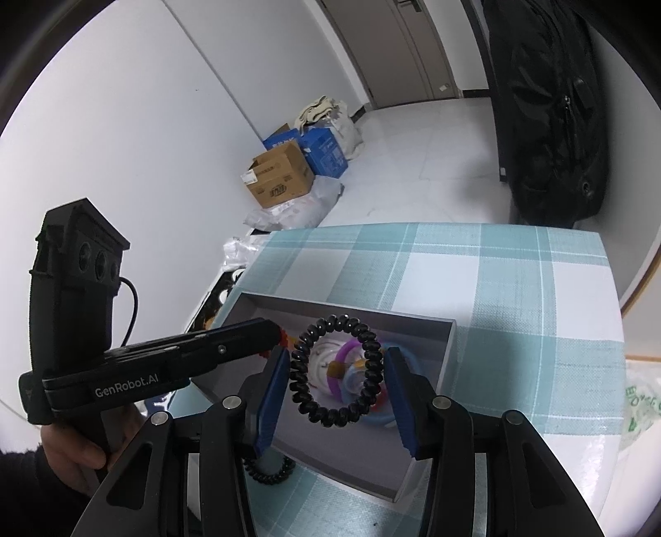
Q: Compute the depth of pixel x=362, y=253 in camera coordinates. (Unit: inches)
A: 10.8 inches.
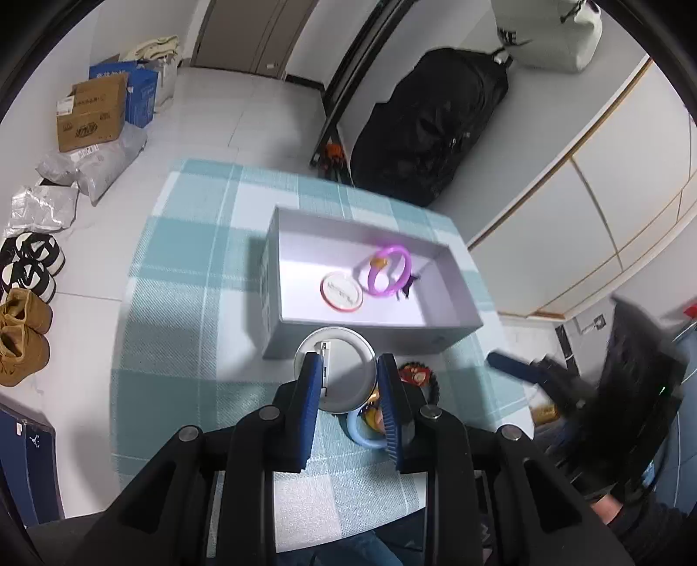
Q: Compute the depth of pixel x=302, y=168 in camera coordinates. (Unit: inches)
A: 41.7 inches.
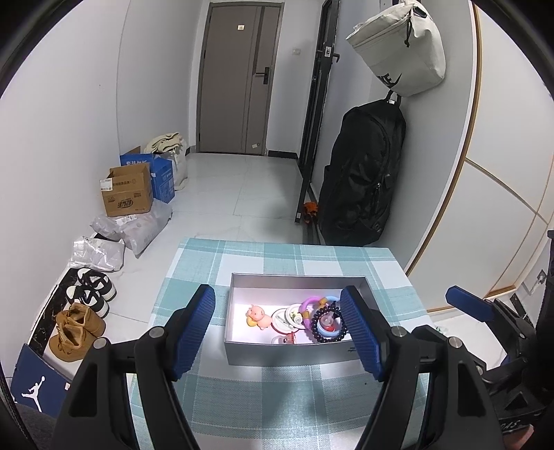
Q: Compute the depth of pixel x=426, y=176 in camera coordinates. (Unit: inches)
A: 15.6 inches.
